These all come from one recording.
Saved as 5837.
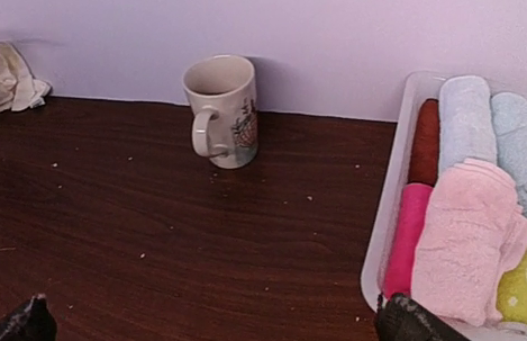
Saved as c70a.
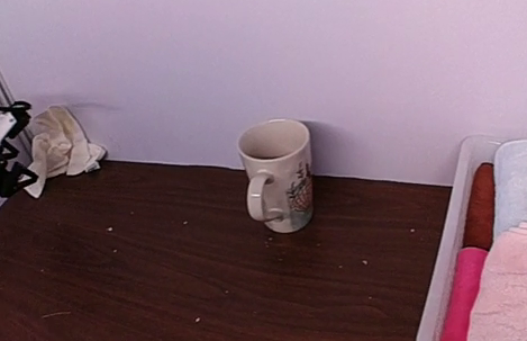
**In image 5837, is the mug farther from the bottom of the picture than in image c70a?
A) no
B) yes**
B

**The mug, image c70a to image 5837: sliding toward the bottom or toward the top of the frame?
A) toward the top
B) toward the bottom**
A

